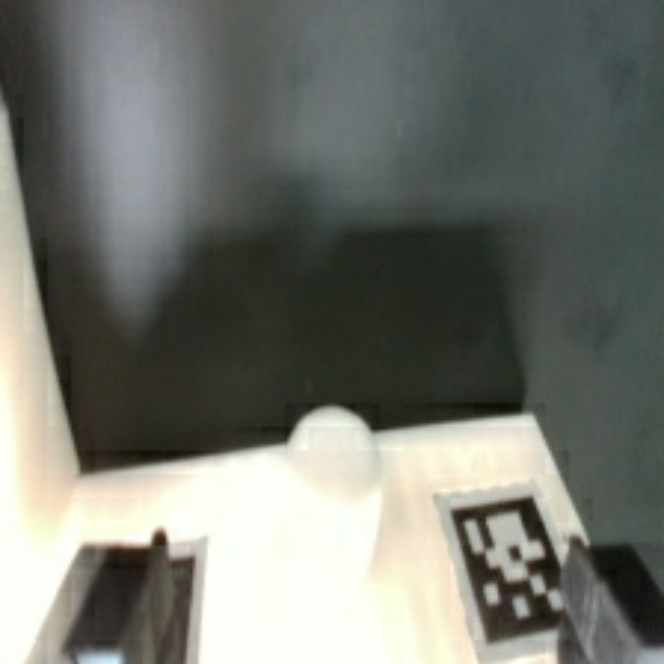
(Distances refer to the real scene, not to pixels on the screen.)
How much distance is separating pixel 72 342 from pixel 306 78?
58 millimetres

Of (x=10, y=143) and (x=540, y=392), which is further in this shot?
(x=540, y=392)

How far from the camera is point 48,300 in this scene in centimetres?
9.4

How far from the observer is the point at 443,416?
110 millimetres

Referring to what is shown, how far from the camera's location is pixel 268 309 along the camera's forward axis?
0.102 metres

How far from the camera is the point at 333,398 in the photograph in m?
0.112

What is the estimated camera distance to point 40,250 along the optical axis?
0.090m

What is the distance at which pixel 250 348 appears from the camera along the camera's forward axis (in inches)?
4.11

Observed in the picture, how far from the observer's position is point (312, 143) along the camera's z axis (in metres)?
0.091

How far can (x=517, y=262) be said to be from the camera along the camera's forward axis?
0.352 feet

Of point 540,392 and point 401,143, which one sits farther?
point 540,392

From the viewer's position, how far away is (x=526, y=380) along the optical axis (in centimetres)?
11.9

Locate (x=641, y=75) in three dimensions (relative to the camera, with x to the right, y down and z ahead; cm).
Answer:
(6.3, -2.9, 9.7)

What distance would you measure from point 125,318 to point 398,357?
0.060 metres

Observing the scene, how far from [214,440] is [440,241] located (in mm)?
55

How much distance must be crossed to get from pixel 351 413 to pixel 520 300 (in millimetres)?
43

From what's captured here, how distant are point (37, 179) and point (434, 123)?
0.247 feet

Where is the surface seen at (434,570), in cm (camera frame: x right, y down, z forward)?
(1.9, 2.7, 9.2)

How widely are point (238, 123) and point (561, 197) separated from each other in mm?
70

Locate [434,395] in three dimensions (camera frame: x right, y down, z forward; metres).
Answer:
(0.024, 0.010, 0.115)

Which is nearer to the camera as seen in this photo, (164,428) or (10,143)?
(10,143)
